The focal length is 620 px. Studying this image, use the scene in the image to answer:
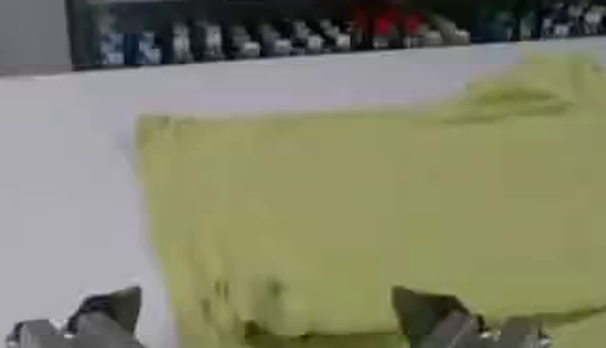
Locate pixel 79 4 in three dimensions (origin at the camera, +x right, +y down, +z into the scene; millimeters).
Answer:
(-412, -313, 1096)

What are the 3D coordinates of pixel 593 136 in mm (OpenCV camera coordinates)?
(203, -27, 462)

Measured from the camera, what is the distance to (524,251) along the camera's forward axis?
0.333 metres

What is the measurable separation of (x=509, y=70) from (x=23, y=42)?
1.522 meters

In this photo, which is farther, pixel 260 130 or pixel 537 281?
pixel 260 130

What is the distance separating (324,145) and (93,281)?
19.3cm

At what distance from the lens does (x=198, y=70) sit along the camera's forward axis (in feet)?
1.809

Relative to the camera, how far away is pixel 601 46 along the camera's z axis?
2.173ft

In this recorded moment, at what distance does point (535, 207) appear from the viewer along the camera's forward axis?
372 millimetres

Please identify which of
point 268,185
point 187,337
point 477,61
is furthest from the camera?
point 477,61

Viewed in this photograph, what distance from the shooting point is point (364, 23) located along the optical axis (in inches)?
56.23

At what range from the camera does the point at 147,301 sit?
0.281 m

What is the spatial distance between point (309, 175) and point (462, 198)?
0.091m

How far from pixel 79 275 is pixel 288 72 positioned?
1.022 ft

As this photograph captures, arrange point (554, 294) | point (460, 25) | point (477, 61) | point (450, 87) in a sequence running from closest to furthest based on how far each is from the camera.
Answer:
1. point (554, 294)
2. point (450, 87)
3. point (477, 61)
4. point (460, 25)

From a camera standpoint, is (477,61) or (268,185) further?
(477,61)

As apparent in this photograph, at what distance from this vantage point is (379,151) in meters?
0.424

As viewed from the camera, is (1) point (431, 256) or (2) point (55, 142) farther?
(2) point (55, 142)

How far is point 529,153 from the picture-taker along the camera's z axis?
1.432ft

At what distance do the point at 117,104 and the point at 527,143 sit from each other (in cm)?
30.4

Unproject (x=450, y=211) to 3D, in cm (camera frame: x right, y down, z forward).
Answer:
(8.2, 2.1, 36.5)

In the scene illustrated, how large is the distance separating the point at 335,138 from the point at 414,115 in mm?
75

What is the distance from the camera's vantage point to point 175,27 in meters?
1.364
